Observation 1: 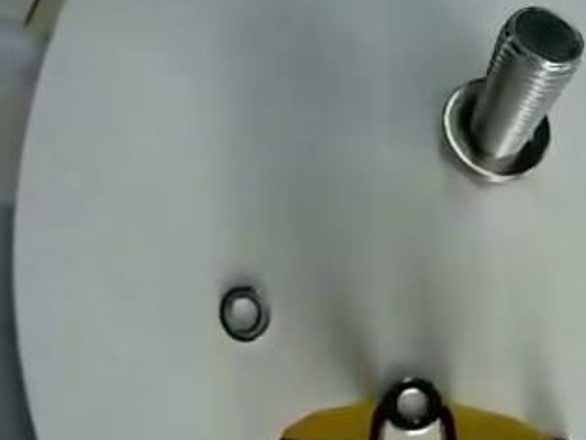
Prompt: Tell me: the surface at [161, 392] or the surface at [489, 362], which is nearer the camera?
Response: the surface at [489, 362]

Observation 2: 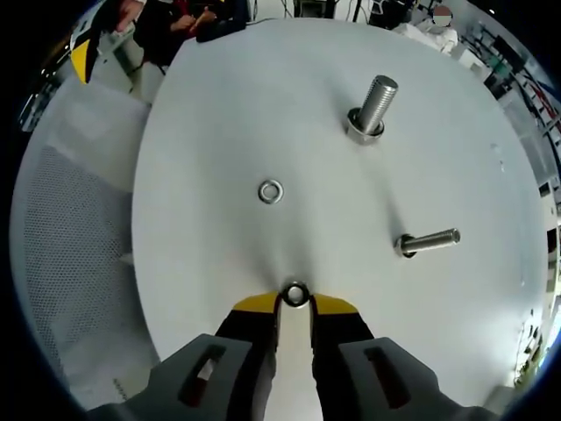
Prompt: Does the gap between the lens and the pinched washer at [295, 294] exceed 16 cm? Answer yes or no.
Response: no

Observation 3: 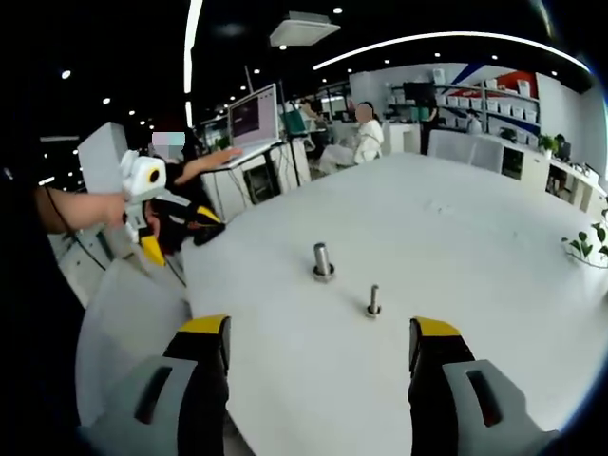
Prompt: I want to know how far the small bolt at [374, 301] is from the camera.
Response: around 23.2 cm

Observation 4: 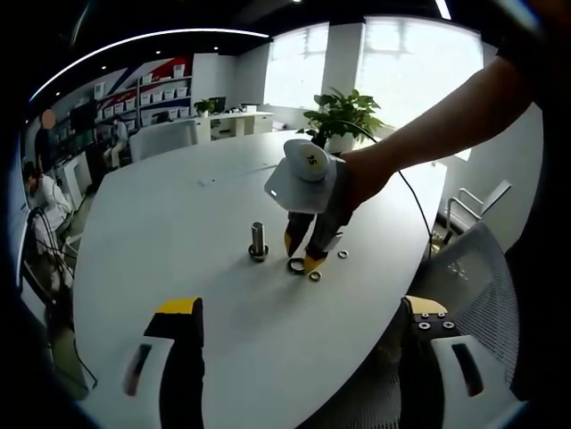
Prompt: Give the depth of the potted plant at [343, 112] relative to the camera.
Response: around 79.9 cm

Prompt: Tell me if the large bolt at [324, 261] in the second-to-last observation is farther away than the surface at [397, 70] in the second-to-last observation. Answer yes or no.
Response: no

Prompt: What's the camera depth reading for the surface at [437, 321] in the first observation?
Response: around 11.8 cm

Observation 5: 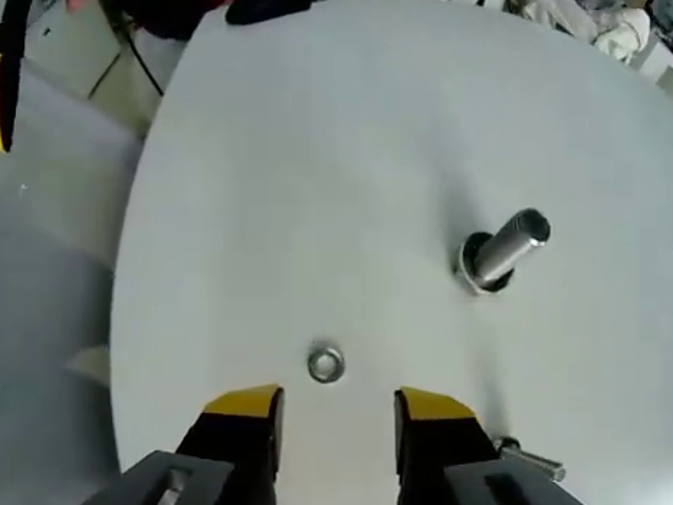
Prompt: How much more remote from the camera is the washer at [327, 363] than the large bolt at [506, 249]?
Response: around 3.0 cm

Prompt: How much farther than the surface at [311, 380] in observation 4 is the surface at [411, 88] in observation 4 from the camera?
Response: around 155.6 cm

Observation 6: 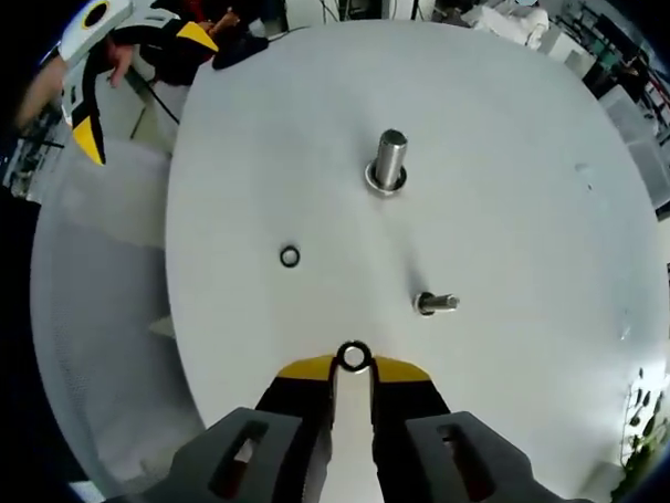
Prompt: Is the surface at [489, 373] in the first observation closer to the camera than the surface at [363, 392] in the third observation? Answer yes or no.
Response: yes

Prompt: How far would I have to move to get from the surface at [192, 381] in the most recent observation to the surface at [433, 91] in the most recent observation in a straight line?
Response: around 43.4 cm

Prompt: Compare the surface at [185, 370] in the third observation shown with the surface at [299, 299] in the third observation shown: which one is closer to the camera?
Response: the surface at [185, 370] in the third observation shown

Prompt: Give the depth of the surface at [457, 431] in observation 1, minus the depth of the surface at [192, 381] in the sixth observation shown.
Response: -9.3 cm

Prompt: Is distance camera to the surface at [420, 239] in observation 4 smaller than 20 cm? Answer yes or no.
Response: no

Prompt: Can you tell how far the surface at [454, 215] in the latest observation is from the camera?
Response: around 19.2 cm

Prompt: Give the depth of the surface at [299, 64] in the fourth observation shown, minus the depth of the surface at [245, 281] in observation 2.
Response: 262.4 cm

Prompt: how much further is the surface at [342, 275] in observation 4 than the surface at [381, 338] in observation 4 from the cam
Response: around 9.3 cm

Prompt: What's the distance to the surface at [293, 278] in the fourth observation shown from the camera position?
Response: around 28.7 cm

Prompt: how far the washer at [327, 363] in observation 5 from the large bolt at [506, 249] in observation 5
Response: around 10.6 cm

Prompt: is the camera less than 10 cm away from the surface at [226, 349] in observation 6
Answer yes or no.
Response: no

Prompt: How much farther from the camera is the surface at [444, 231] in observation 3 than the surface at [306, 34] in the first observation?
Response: 21.2 cm

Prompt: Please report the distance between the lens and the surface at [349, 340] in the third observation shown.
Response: around 22.6 cm

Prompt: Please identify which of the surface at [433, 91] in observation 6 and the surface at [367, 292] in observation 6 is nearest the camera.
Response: the surface at [367, 292] in observation 6

